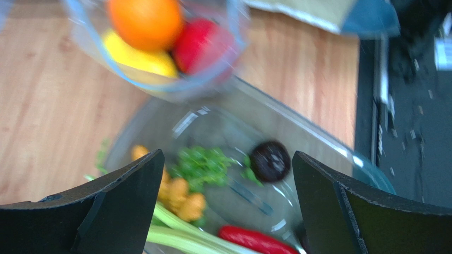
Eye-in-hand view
Query: How far does the hand have to reach forward to get level with the dark wrinkled plum?
Result: Approx. 9.7 cm.
Query: whats the distance to the yellow lemon from the gripper fingers
Result: Approx. 17.5 cm.
Query: How far would the fingers have to move in a straight line to touch the red chili?
Result: Approx. 20.7 cm.
Query: Compared with the jaws, is the dark wrinkled plum on the left or the right?
Result: Right.
